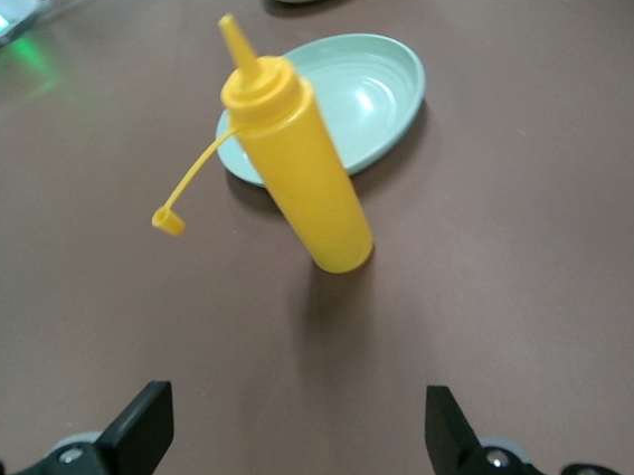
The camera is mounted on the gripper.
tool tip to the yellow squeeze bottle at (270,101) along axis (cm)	5
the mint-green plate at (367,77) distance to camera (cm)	42
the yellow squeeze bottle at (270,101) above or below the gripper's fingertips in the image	above
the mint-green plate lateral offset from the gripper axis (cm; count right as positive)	+5
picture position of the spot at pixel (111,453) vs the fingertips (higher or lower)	lower
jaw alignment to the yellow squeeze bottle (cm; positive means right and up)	(-2, +12)
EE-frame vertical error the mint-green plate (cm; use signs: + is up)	+18
